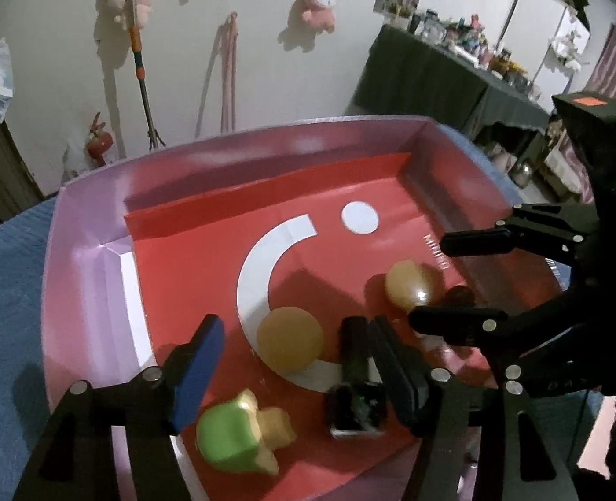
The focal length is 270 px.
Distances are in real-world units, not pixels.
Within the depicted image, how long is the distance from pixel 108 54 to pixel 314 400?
1.22 m

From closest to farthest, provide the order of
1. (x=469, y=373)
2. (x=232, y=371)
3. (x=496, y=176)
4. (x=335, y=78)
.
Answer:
1. (x=232, y=371)
2. (x=469, y=373)
3. (x=496, y=176)
4. (x=335, y=78)

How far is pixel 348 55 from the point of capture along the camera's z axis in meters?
1.13

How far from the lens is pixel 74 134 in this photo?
777 millimetres

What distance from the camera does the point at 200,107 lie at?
104.6cm

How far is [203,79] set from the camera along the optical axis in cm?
93.9

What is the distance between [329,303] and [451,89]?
115.8 centimetres

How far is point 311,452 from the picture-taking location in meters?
0.13

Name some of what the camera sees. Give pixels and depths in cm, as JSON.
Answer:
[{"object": "black watch-like gadget", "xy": [357, 405], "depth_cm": 12.8}, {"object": "pink-walled box", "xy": [90, 286], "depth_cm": 13.9}, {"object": "yellow ball", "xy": [290, 341], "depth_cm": 14.7}, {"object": "cluttered dark table", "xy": [451, 70], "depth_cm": 83.2}, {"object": "mop", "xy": [141, 71], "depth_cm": 65.4}]

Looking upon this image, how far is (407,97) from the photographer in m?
1.10

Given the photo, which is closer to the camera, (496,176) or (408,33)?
(496,176)

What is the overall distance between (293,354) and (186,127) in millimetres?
1273

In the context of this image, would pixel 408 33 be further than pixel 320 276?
Yes

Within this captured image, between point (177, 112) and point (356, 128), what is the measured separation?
3.749ft

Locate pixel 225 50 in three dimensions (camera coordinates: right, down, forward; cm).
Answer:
(-33.1, -83.4, 87.2)

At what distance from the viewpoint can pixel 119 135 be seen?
93.0 centimetres

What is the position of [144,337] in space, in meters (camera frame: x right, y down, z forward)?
(-0.103, 0.056, 0.144)

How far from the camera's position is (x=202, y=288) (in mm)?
170
